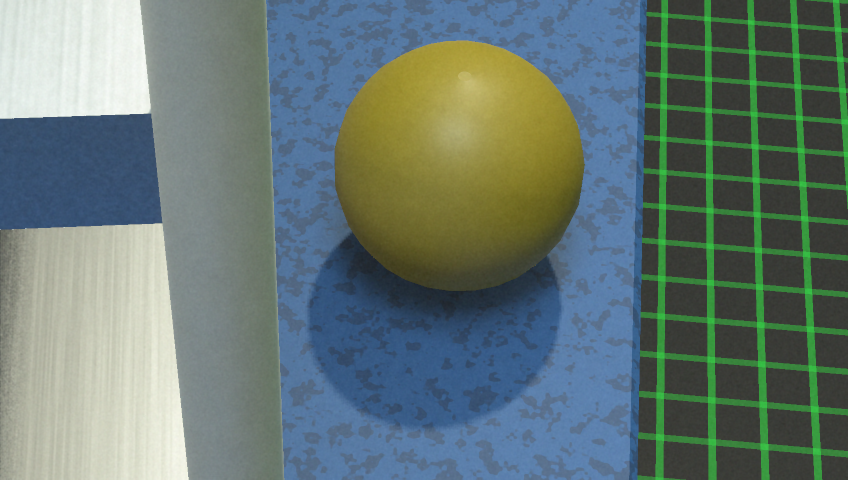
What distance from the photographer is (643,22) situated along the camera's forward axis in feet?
1.737

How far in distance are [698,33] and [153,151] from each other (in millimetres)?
1561

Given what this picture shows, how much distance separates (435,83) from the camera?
43.0cm

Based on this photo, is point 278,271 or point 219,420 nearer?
point 219,420

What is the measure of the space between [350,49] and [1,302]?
12.6cm

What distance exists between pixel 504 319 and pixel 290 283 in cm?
5.1

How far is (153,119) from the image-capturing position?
201mm

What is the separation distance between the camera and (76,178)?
0.209m

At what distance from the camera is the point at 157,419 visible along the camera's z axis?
41.7 cm

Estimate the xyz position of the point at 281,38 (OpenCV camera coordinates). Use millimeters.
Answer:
(-37, -53, 519)

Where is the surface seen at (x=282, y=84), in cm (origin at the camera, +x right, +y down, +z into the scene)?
(-3.6, -4.0, 50.8)

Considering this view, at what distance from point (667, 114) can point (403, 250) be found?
125.6cm

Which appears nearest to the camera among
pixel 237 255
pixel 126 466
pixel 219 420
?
pixel 237 255

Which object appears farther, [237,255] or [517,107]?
[517,107]

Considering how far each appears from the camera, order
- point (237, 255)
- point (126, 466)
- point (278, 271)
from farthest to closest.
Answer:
1. point (278, 271)
2. point (126, 466)
3. point (237, 255)

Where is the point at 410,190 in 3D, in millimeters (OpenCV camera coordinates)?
(-3, -11, 426)

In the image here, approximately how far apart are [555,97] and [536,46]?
82 mm

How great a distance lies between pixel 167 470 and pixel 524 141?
0.337 ft

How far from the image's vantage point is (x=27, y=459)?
409mm

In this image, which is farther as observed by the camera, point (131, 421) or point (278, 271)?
point (278, 271)

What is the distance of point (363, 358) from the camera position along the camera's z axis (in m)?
0.451

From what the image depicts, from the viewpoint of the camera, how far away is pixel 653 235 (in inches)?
62.17

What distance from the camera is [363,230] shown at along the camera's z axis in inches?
17.34
